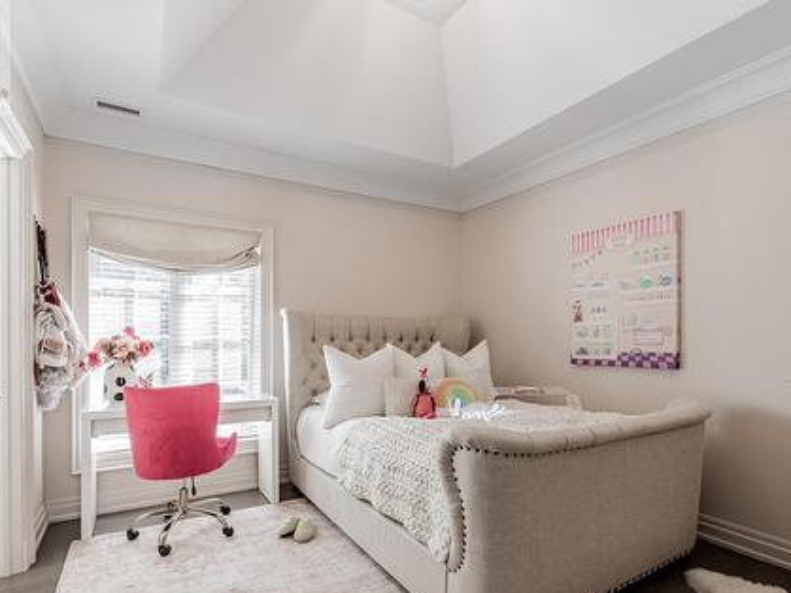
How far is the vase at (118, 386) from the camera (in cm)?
272.7
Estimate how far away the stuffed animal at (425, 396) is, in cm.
280.8
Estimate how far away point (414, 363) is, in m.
3.066
